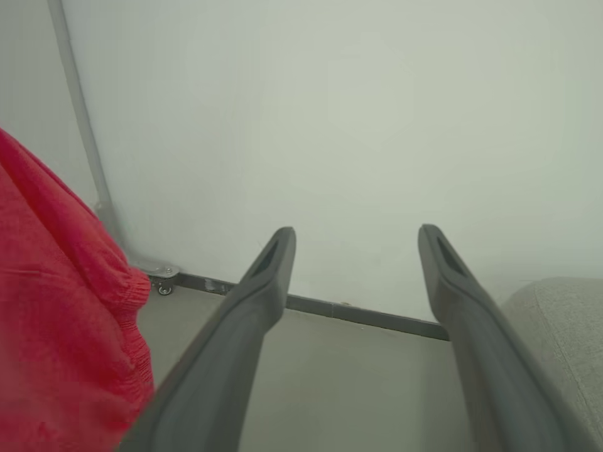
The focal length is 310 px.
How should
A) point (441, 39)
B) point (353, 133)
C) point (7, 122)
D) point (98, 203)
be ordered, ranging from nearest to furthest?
1. point (441, 39)
2. point (353, 133)
3. point (7, 122)
4. point (98, 203)

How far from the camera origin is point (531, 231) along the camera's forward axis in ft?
1.788

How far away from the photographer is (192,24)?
2.162ft

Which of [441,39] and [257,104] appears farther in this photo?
[257,104]

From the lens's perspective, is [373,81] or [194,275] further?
[194,275]

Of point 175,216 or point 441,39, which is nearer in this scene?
point 441,39

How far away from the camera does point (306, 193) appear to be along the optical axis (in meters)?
0.705

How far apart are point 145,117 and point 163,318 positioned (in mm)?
498

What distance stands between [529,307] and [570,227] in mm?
267

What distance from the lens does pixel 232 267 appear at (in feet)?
2.894

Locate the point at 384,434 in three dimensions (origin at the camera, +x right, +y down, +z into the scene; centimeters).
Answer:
(15.4, 39.0, 53.5)

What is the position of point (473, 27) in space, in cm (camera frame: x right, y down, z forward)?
(26.5, -30.9, 47.0)

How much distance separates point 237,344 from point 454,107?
57.7 cm

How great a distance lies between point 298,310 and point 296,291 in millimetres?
58

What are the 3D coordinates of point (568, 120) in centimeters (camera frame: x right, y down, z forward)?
(42.7, -17.3, 45.7)

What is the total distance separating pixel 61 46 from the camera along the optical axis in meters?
0.798

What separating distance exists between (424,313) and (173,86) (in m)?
0.769

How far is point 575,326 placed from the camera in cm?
29.9

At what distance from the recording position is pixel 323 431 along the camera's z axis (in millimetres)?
551

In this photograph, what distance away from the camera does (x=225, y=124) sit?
28.12 inches

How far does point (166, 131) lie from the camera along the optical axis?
0.783 meters

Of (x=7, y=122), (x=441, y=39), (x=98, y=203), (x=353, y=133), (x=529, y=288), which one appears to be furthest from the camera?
(x=98, y=203)

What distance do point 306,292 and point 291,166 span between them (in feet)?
1.092
